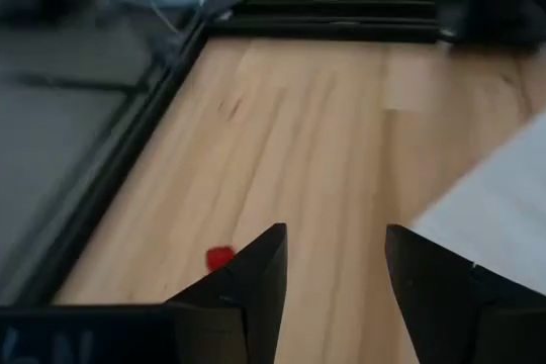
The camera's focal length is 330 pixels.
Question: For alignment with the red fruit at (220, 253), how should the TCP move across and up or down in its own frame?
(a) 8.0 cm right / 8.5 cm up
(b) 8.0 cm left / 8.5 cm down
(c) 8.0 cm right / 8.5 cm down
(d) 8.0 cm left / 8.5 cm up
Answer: b

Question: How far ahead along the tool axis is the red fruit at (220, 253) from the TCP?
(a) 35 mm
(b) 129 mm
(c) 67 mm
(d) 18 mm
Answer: b

